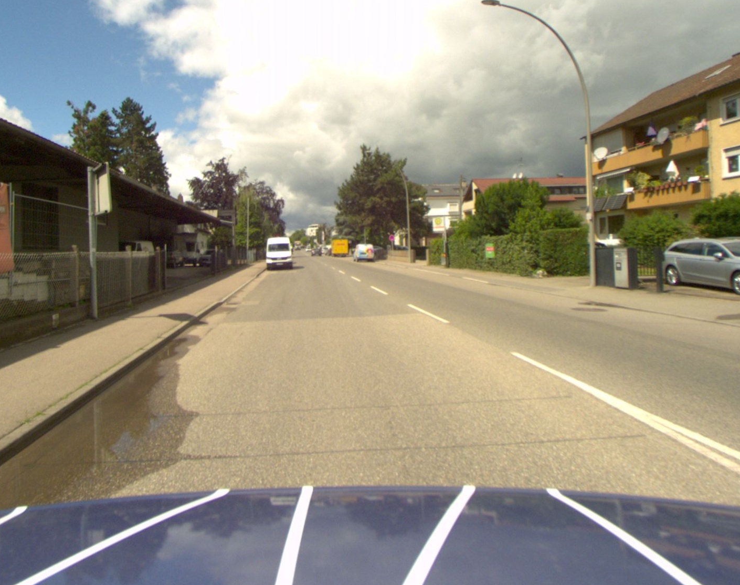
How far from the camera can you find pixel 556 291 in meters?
17.3

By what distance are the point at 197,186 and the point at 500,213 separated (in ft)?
201

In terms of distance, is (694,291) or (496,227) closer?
(694,291)

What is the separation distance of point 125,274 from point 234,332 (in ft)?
14.3

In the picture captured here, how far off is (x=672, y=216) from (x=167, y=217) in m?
33.5

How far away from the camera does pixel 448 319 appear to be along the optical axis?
10894 mm

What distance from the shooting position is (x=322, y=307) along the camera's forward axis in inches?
540

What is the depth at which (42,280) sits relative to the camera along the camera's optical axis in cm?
952

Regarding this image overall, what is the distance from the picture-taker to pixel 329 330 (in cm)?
971

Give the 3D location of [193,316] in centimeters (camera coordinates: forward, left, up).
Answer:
(1155, 447, -60)

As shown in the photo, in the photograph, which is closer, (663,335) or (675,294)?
(663,335)

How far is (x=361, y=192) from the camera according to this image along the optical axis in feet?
171

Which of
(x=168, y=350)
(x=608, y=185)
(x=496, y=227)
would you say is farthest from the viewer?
(x=608, y=185)

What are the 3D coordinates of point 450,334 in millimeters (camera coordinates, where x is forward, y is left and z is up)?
(9082, -1370, -729)

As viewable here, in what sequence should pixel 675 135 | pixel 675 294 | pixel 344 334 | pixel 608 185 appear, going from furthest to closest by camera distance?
pixel 608 185
pixel 675 135
pixel 675 294
pixel 344 334

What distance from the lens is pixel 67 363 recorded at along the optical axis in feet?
21.7

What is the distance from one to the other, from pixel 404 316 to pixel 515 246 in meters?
13.6

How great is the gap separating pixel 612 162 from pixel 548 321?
1112 inches

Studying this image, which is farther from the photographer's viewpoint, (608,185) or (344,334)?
(608,185)

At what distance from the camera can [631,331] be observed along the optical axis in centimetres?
971

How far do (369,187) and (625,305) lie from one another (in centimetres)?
4246

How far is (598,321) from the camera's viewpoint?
11.0m

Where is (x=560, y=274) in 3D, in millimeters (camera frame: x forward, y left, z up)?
(21830, -7980, 859)
